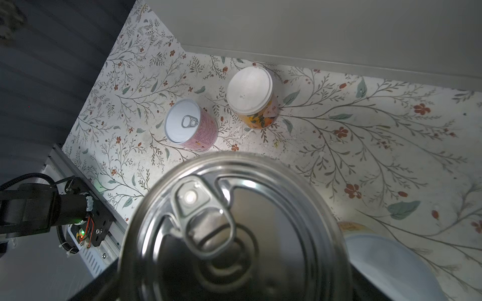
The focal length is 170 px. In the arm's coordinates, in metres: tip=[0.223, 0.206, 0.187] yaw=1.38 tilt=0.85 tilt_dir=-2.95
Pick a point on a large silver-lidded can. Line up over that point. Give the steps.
Large silver-lidded can: pixel (233, 231)
Going straight down, the gripper lands at: (230, 243)
Offset right in the image ≈ 0.013 m
Offset up in the image ≈ 0.010 m
Image right, in the arm's axes = (cos(yaw), sin(yaw)) = (cos(1.38), sin(1.38)) = (0.190, 0.982)
Image up, in the arm's axes = (-sin(yaw), cos(yaw)) = (-0.982, 0.190)
Move = offset right · image right + offset up · image up = 0.013 · (0.190, 0.982) + 0.010 · (-0.982, 0.190) = (-0.007, 0.015) m
Target = tip + move = (0.223, 0.206) + (-0.007, 0.015) = (0.216, 0.221) m
Distance to move = √((-0.007)² + 0.015²) = 0.017 m
Lined up before moving (within 0.02 m)? 0.017 < 0.02, so yes
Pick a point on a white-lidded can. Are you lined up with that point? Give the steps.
White-lidded can: pixel (189, 126)
Going straight down, the gripper lands at: (230, 243)
Offset right in the image ≈ -0.118 m
Offset up in the image ≈ 0.132 m
Image right, in the arm's axes = (cos(yaw), sin(yaw)) = (cos(1.38), sin(1.38)) = (0.190, 0.982)
Image up, in the arm's axes = (-sin(yaw), cos(yaw)) = (-0.982, 0.190)
Move = offset right · image right + offset up · image up = -0.118 · (0.190, 0.982) + 0.132 · (-0.982, 0.190) = (-0.152, -0.091) m
Target = tip + move = (0.223, 0.206) + (-0.152, -0.091) = (0.071, 0.115) m
Distance to move = √((-0.152)² + (-0.091)²) = 0.177 m
Lined up (within 0.02 m)? 0.177 ≥ 0.02, so no
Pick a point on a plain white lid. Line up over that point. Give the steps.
Plain white lid: pixel (250, 87)
Going straight down, the gripper lands at: (230, 243)
Offset right in the image ≈ -0.012 m (as if seen from straight overhead; perspective puts the point's pixel right of the landing spot)
Offset up in the image ≈ 0.161 m
Image right, in the arm's axes = (cos(yaw), sin(yaw)) = (cos(1.38), sin(1.38)) = (0.190, 0.982)
Image up, in the arm's axes = (-sin(yaw), cos(yaw)) = (-0.982, 0.190)
Move = offset right · image right + offset up · image up = -0.012 · (0.190, 0.982) + 0.161 · (-0.982, 0.190) = (-0.160, 0.019) m
Target = tip + move = (0.223, 0.206) + (-0.160, 0.019) = (0.063, 0.225) m
Distance to move = √((-0.160)² + 0.019²) = 0.161 m
Lined up before moving (within 0.02 m)? 0.161 ≥ 0.02, so no
